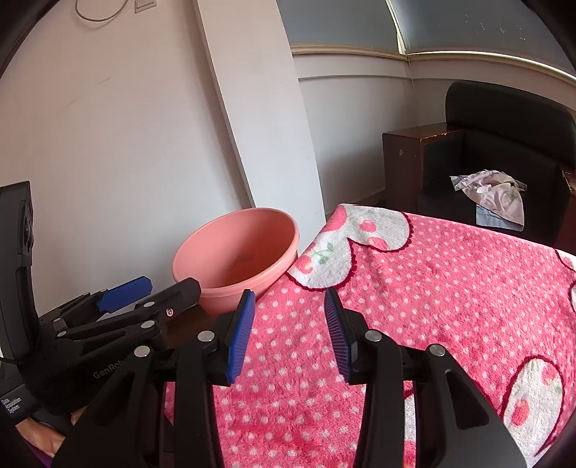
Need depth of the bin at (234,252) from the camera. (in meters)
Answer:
The depth is 0.488 m.
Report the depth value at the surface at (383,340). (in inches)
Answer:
The camera is 2.8 in from the surface at (383,340).
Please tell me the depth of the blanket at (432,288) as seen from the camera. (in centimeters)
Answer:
About 23.2 cm from the camera.
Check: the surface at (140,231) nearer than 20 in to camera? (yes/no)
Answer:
No
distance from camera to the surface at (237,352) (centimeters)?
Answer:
Depth: 7.6 cm.
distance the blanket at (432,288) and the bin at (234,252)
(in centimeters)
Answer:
That's roughly 39.8 cm.
